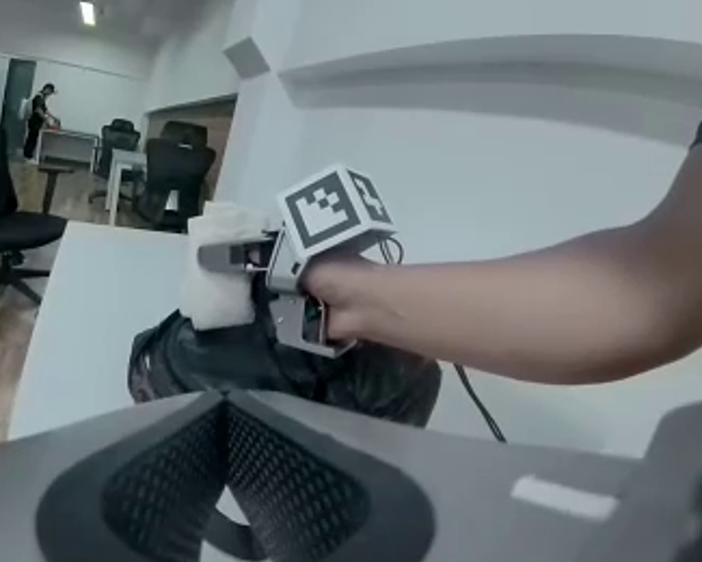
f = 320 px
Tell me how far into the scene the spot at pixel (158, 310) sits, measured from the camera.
18.0 in
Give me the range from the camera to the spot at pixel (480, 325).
9.7 in
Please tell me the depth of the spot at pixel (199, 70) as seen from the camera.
101.5 in
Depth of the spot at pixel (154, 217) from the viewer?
80.7 in
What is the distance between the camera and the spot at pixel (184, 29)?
126.9 in
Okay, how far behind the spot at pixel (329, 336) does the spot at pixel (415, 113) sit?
31.7 in
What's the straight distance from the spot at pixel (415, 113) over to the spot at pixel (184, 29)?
165.7 in
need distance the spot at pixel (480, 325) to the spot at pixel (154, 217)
94.5 in
